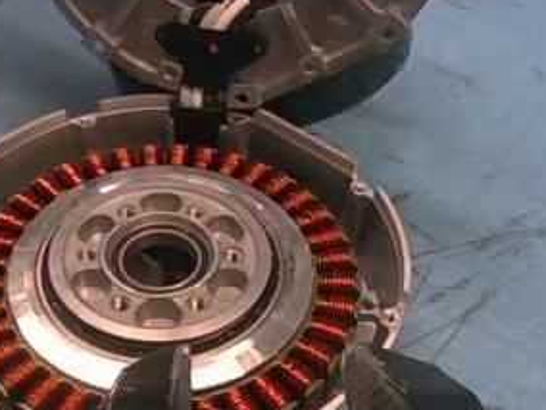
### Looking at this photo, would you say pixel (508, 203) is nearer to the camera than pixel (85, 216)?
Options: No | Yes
No

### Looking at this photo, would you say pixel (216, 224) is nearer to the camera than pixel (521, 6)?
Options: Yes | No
Yes

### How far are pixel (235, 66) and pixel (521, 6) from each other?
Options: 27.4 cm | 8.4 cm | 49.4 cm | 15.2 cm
15.2 cm

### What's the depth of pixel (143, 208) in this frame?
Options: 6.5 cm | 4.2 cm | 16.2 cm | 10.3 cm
16.2 cm

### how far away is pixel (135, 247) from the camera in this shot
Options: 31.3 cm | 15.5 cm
15.5 cm

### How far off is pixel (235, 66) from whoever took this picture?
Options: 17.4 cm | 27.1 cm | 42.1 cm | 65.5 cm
17.4 cm

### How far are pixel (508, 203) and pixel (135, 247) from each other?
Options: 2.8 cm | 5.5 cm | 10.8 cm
10.8 cm

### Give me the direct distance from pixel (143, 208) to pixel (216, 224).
1.6 cm

